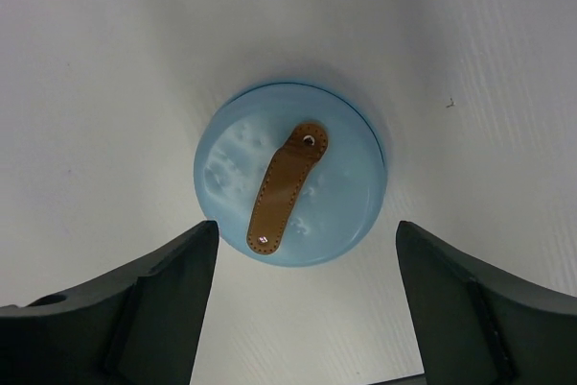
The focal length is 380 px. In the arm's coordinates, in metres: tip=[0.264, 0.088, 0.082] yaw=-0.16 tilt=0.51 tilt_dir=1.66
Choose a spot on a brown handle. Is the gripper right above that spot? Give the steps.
Brown handle: pixel (305, 146)
Going straight down, the gripper lands at: (319, 183)
Gap right in the picture ≈ -0.006 m
Gap up in the picture ≈ 0.021 m
Picture right, in the arm's axes = (cos(yaw), sin(yaw)) = (cos(-0.16), sin(-0.16)) = (0.987, -0.159)
Picture up, in the arm's axes = (-sin(yaw), cos(yaw)) = (0.159, 0.987)
Move = gap right × picture right + gap up × picture up = -0.006 × (0.987, -0.159) + 0.021 × (0.159, 0.987) = (-0.003, 0.022) m
Goal = tip + move = (0.264, 0.088) + (-0.003, 0.022) = (0.261, 0.110) m
Length of the move = √((-0.003)² + 0.022²) = 0.022 m
Lined up (within 0.02 m)? 0.022 ≥ 0.02, so no
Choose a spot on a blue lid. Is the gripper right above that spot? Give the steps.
Blue lid: pixel (337, 206)
Going straight down, the gripper lands at: (319, 183)
Gap right in the picture ≈ 0.009 m
Gap up in the picture ≈ -0.014 m
Picture right, in the arm's axes = (cos(yaw), sin(yaw)) = (cos(-0.16), sin(-0.16)) = (0.987, -0.159)
Picture up, in the arm's axes = (-sin(yaw), cos(yaw)) = (0.159, 0.987)
Move = gap right × picture right + gap up × picture up = 0.009 × (0.987, -0.159) + (-0.014) × (0.159, 0.987) = (0.007, -0.015) m
Goal = tip + move = (0.264, 0.088) + (0.007, -0.015) = (0.271, 0.073) m
Length of the move = √(0.007² + (-0.015)²) = 0.017 m
Lined up (within 0.02 m)? 0.017 < 0.02, so yes
